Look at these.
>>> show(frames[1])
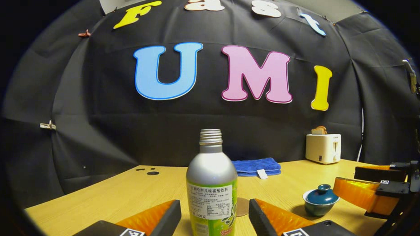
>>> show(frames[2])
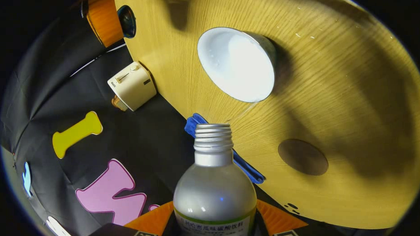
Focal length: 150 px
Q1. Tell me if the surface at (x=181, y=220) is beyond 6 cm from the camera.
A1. yes

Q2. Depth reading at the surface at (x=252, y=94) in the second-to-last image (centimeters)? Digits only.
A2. 63.5

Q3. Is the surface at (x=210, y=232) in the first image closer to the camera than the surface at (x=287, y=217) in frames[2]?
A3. no

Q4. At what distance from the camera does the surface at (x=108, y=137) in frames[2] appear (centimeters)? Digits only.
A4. 49.3

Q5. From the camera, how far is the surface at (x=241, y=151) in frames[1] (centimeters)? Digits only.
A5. 64.2

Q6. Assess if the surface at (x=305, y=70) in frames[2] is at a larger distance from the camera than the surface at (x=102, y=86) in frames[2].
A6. no

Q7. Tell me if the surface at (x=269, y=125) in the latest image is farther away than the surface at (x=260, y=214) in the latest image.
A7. yes

